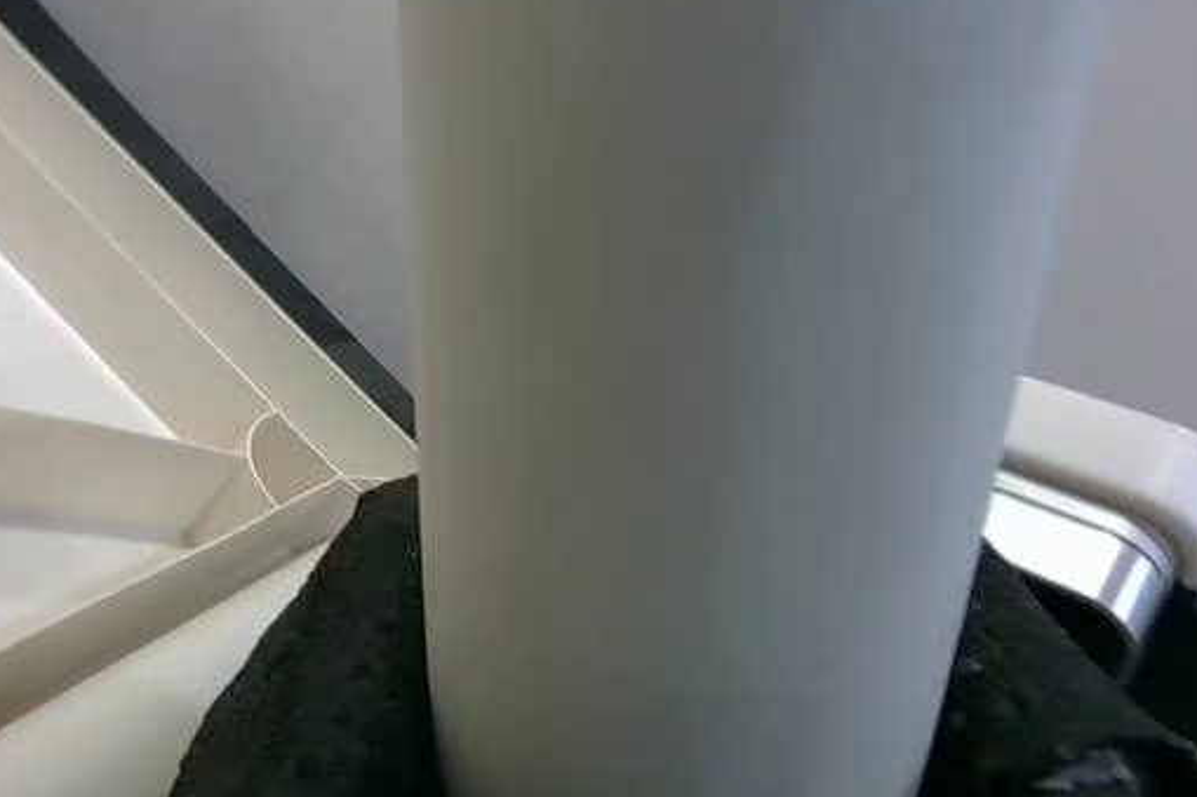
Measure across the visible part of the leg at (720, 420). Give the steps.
Physical span ~ 3.5 cm
Opposite edges: (422, 420), (1005, 420)
Span in pixels = 1005 - 422 = 583 px
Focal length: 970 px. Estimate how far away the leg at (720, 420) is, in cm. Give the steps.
Distance = focal length * physical span / span in pixels = 970 * 3.5 / 583 = 5.8 cm
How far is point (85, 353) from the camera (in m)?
0.306
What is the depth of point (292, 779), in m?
0.055
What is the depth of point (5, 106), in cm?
34.8
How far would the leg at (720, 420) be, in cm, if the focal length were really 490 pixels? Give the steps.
Distance = focal length * physical span / span in pixels = 490 * 3.5 / 583 = 2.9 cm
